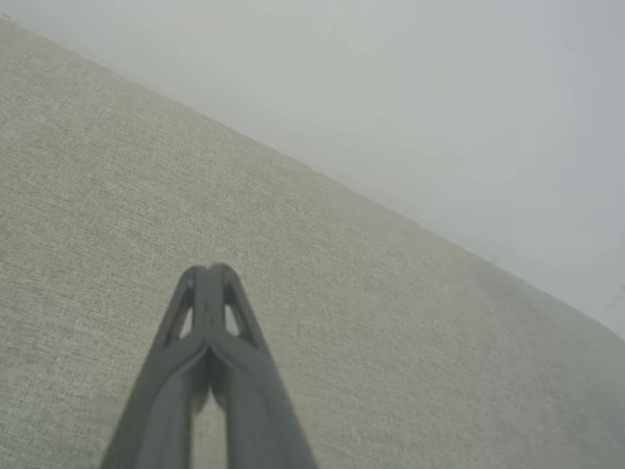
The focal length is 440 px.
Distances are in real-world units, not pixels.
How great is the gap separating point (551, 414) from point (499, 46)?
441 millimetres

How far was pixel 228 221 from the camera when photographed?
30.7 centimetres

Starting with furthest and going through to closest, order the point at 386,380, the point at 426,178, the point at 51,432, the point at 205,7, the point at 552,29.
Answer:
the point at 426,178 → the point at 552,29 → the point at 205,7 → the point at 386,380 → the point at 51,432

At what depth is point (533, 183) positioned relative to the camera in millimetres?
734

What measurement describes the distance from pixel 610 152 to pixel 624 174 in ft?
0.18

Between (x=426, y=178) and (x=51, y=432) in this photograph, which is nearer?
(x=51, y=432)

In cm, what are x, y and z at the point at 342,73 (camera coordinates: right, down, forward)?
(3.7, -21.1, 59.5)

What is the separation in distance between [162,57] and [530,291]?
0.54 metres

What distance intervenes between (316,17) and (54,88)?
34.6 centimetres

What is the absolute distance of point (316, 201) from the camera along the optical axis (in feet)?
1.38

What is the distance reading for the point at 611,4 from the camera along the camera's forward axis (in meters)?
0.58

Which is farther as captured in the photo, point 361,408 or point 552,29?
point 552,29

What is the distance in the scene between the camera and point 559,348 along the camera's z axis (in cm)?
48.7

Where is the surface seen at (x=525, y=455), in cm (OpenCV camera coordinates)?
(14.2, 14.9, 31.7)

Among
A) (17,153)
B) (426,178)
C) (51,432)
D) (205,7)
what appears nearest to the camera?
(51,432)

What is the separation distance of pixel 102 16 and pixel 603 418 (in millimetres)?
682

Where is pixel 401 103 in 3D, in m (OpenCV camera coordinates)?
(0.116, -0.177, 0.630)

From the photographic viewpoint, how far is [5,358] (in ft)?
0.51

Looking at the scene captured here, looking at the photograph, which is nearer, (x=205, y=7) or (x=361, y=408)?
(x=361, y=408)

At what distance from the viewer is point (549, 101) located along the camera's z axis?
655mm

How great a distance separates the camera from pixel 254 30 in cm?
54.8

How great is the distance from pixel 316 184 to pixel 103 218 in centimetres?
25.3

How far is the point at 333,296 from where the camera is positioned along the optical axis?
0.32 metres
